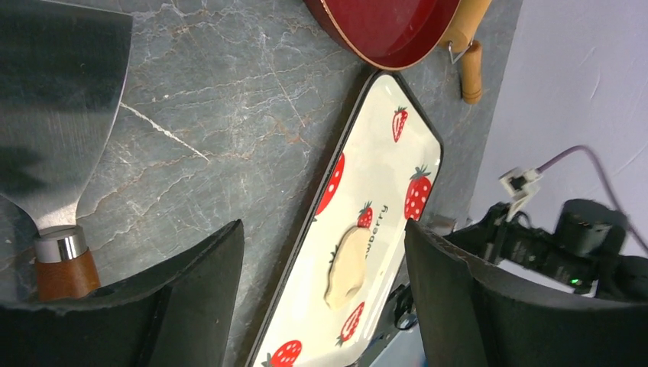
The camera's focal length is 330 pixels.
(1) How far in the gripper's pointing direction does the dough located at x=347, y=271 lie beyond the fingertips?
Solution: The dough located at x=347, y=271: 9.1 centimeters.
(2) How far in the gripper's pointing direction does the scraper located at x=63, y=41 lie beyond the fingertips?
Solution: The scraper located at x=63, y=41: 5.8 centimeters.
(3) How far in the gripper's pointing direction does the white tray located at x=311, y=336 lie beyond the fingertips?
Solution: The white tray located at x=311, y=336: 2.8 centimeters.
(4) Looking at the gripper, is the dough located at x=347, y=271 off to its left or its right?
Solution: That's right.
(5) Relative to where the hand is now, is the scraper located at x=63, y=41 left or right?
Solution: Left, no doubt.
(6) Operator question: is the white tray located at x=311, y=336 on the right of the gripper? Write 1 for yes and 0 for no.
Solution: 0
